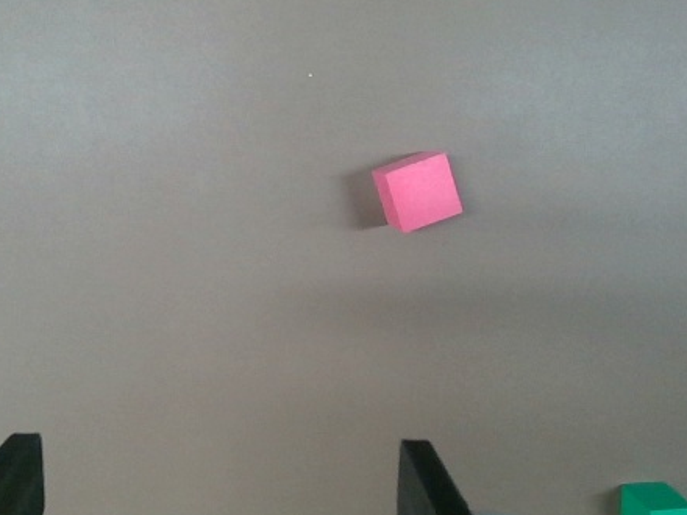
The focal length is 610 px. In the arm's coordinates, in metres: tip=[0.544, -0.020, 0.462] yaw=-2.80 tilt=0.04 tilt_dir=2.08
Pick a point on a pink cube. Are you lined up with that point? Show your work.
Pink cube: at (419, 195)
Where the gripper would land: (246, 247)
Gap right in the picture ≈ 0.161 m
Gap up in the picture ≈ 0.054 m
Picture right, in the arm's axes = (cos(yaw), sin(yaw)) = (cos(-2.80), sin(-2.80)) = (-0.942, -0.335)
Picture up, in the arm's axes = (-sin(yaw), cos(yaw)) = (0.335, -0.942)
Move = gap right × picture right + gap up × picture up = 0.161 × (-0.942, -0.335) + 0.054 × (0.335, -0.942) = (-0.134, -0.105) m
Target = tip + move = (0.544, -0.020) + (-0.134, -0.105) = (0.410, -0.125) m
Distance to move = √((-0.134)² + (-0.105)²) = 0.170 m
Lined up (within 0.02 m)? 0.170 ≥ 0.02, so no
